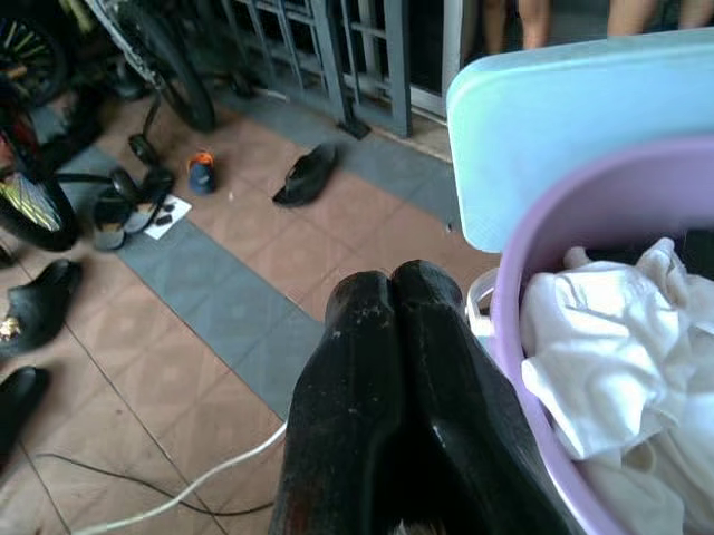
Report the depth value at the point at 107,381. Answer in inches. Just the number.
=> 37.1
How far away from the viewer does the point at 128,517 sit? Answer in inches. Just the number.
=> 31.6
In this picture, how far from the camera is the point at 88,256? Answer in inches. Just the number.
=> 44.4
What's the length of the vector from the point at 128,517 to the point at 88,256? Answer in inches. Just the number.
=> 25.0
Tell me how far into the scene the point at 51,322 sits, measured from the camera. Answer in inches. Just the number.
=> 39.5
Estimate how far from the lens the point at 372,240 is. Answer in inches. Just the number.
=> 40.3
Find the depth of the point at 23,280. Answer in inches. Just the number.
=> 43.8
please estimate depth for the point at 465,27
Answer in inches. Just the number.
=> 39.9
